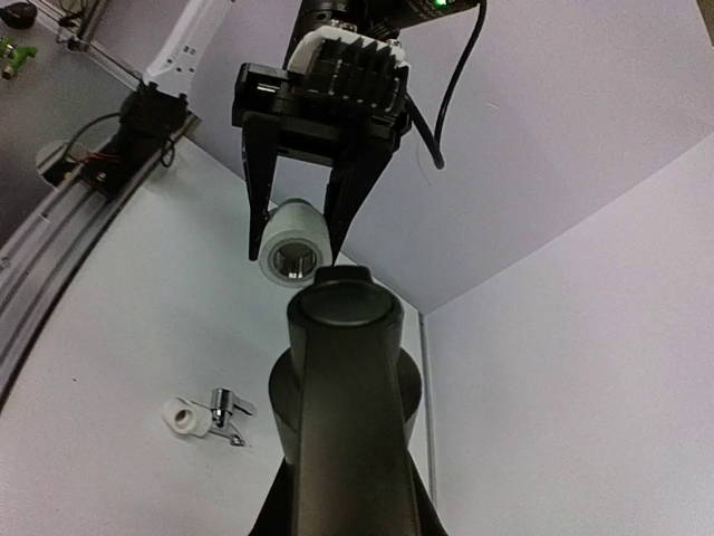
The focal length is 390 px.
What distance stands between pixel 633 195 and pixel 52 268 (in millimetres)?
1098

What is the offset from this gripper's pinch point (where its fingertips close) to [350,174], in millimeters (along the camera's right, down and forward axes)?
(-1, -102, 109)

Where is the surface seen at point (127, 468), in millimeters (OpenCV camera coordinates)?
(-242, 218, 334)

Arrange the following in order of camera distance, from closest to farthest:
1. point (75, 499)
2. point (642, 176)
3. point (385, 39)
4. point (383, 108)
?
point (383, 108)
point (385, 39)
point (75, 499)
point (642, 176)

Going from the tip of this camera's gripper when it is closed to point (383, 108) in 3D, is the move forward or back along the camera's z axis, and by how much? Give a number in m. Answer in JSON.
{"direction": "forward", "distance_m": 0.091}

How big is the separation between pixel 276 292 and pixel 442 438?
0.473 meters

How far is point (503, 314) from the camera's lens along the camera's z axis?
0.841 metres

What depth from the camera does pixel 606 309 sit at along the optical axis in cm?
65.0

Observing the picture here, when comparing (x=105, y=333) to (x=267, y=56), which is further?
(x=267, y=56)

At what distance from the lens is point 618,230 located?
717 millimetres

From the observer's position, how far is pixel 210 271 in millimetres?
574

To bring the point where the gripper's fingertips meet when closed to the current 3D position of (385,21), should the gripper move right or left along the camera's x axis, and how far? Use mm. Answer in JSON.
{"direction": "right", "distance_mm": 20}

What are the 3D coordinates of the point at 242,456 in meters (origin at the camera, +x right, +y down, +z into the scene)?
(-0.138, 0.244, 0.448)

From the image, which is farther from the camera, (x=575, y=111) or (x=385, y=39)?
(x=575, y=111)

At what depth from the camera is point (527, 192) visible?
2.539ft

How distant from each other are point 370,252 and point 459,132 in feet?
1.139

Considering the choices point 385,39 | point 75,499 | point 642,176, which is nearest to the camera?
point 385,39

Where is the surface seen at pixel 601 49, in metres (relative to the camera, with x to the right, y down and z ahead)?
(0.467, -0.405, 0.524)

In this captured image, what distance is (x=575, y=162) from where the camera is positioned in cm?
70.9

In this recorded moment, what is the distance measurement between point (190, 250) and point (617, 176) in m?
0.895

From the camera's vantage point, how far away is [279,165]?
747 mm

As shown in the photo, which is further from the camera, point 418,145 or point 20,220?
point 418,145

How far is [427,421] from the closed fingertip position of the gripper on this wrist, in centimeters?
77.4

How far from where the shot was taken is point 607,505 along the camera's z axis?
1.449 ft

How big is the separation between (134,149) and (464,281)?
2.625 ft

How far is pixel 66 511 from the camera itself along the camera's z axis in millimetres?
257

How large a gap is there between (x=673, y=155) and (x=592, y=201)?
0.243 metres
